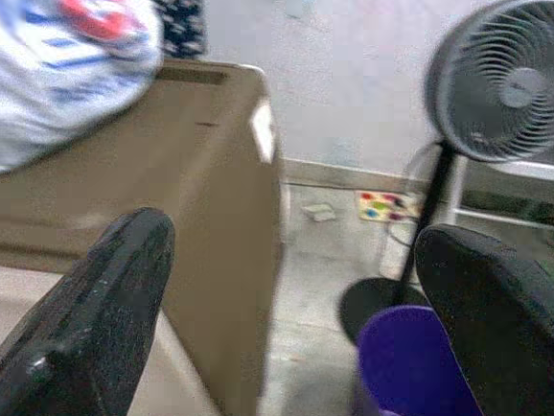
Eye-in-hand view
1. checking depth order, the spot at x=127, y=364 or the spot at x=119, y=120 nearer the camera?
the spot at x=127, y=364
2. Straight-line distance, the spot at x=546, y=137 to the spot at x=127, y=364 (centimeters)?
78.2 centimetres
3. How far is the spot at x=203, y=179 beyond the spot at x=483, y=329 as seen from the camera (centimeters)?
19.9 centimetres
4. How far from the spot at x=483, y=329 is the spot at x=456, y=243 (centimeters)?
1.9 centimetres
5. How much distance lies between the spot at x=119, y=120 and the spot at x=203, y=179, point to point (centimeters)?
14.4 centimetres
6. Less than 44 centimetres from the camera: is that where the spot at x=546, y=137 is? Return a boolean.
false
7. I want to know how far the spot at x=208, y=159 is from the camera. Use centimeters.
29.1 centimetres
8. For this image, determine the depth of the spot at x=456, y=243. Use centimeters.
8.5 centimetres
